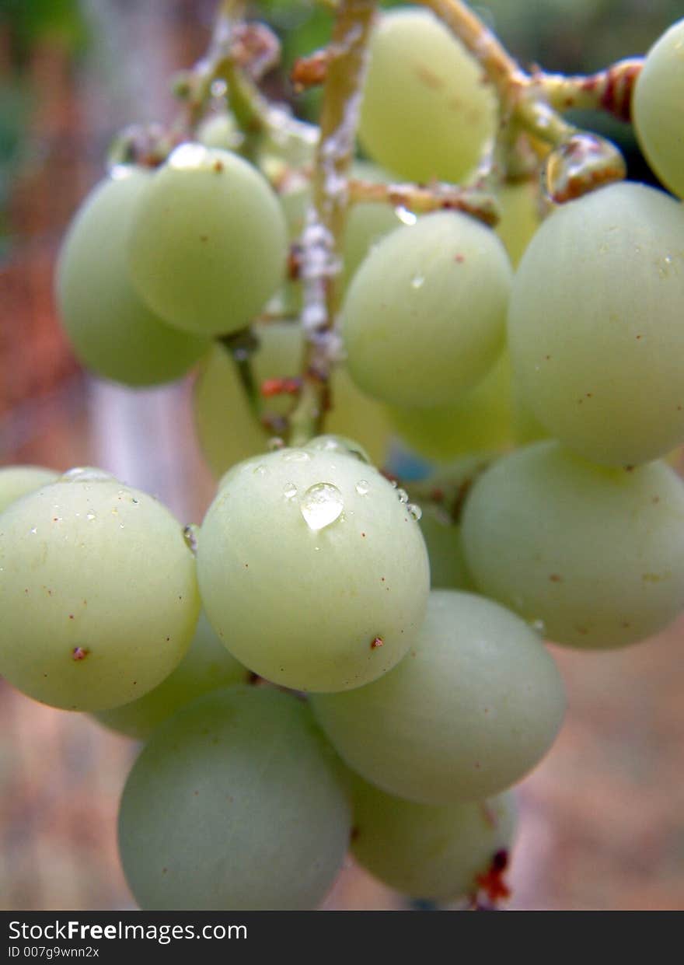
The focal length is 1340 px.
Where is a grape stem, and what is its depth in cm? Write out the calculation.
Location: (429, 198)
Edges: (348, 188), (497, 205)
Size in the image = √((497 − 348)² + (205 − 188)²) = 150 px
True size ≈ 1.4 cm
Depth = focal length × true size ÷ size in the image = 1340 × 1.4 ÷ 150 = 12.5 cm
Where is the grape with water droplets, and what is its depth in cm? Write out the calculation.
Location: (312, 568)
Edges: (255, 459), (368, 679)
Size in the image = √((368 − 255)² + (679 − 459)²) = 247 px
True size ≈ 1.8 cm
Depth = focal length × true size ÷ size in the image = 1340 × 1.8 ÷ 247 = 9.8 cm
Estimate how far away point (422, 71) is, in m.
0.144
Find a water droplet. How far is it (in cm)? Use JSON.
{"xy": [339, 445], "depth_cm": 11.0}
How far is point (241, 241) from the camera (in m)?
0.120
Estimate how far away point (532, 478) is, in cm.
11.9
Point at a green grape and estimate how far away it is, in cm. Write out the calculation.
Location: (452, 708)
Edges: (348, 763), (549, 655)
Size in the image = √((549 − 348)² + (763 − 655)²) = 228 px
True size ≈ 1.9 cm
Depth = focal length × true size ÷ size in the image = 1340 × 1.9 ÷ 228 = 11.2 cm
